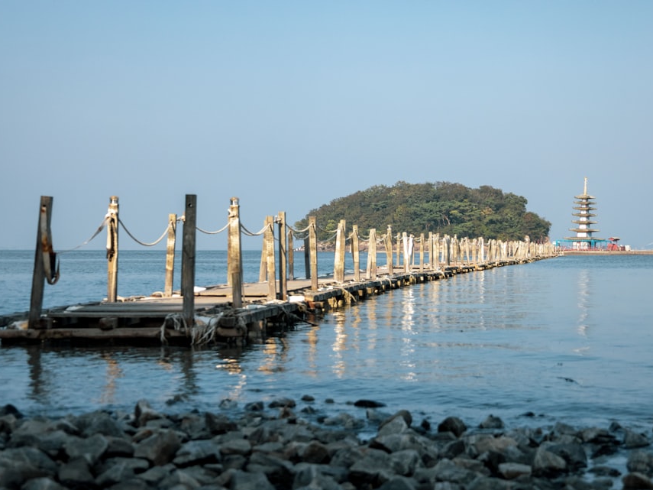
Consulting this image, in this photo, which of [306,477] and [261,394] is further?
[261,394]

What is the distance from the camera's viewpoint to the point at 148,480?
6699mm

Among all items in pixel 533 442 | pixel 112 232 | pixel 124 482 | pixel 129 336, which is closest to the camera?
pixel 124 482

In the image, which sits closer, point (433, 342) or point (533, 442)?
point (533, 442)

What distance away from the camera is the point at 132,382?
41.5 ft

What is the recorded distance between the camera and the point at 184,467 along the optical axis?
717 cm

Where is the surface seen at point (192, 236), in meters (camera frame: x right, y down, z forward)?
(-2.53, -0.16, 16.22)

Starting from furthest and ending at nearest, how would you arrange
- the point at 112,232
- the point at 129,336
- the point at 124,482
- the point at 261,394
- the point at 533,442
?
the point at 112,232
the point at 129,336
the point at 261,394
the point at 533,442
the point at 124,482

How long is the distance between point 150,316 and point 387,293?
65.5 ft

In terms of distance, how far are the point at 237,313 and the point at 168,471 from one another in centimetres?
963

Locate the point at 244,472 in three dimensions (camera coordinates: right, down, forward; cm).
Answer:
(-66, 183, 694)

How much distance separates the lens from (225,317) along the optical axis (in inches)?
631

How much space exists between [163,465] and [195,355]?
8.11 metres

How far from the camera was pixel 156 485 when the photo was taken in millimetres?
6656

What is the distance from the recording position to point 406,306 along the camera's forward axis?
28.0m

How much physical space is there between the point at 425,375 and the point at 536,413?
315cm

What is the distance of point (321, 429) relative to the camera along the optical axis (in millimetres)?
8993

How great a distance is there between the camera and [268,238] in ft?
73.1

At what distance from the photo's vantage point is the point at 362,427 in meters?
9.43

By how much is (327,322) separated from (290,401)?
39.4ft

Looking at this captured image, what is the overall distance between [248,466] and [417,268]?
146 feet

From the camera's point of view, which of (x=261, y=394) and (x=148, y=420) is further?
(x=261, y=394)

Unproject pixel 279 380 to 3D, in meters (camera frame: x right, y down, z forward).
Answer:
(-0.71, 2.05, 13.04)
